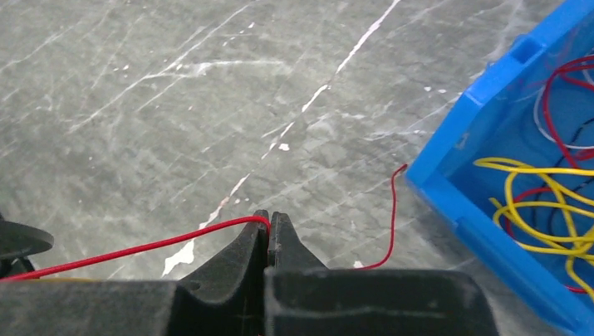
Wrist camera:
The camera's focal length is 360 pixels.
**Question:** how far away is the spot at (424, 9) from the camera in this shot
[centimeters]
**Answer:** 29.9 centimeters

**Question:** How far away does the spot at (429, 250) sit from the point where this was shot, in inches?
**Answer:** 10.0 inches

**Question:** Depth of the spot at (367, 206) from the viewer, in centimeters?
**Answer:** 27.3 centimeters

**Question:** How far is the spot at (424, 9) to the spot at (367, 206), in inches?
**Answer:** 6.6 inches

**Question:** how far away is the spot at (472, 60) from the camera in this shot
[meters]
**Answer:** 0.278 meters

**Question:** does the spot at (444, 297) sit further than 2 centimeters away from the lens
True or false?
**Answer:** True

